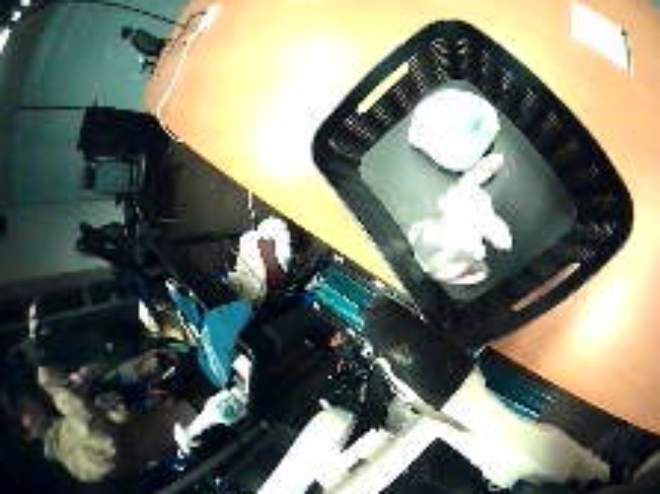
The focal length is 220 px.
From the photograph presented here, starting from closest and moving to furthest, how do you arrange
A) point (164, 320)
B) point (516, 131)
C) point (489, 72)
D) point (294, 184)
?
point (489, 72) → point (516, 131) → point (294, 184) → point (164, 320)

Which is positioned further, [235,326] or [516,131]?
[235,326]

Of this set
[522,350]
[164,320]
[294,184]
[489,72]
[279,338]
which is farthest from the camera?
[164,320]

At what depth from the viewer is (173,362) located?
0.67 meters

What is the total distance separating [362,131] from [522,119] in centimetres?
26.4

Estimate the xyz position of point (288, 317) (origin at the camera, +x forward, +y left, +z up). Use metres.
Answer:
(0.649, 0.126, -0.213)

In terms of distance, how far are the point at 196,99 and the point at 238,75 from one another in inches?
12.64

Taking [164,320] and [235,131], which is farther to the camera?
[164,320]

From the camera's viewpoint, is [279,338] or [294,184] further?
[279,338]

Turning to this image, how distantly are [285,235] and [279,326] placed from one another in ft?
2.14

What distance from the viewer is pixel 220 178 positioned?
221.1cm

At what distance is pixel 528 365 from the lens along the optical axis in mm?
280

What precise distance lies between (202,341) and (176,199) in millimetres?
3133

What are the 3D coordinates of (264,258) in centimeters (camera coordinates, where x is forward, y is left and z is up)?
(119.4, 35.6, -6.5)

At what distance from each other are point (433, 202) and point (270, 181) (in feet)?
1.31

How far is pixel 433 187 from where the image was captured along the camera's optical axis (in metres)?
0.35

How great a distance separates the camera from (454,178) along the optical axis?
1.075ft

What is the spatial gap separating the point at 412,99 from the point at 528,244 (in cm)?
31.3

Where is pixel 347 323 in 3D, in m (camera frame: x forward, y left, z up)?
(0.526, -0.042, -0.188)

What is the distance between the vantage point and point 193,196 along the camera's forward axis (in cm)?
256.8

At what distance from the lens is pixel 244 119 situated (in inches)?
23.38

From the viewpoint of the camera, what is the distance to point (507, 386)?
1.097 ft

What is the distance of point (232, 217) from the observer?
7.008 ft
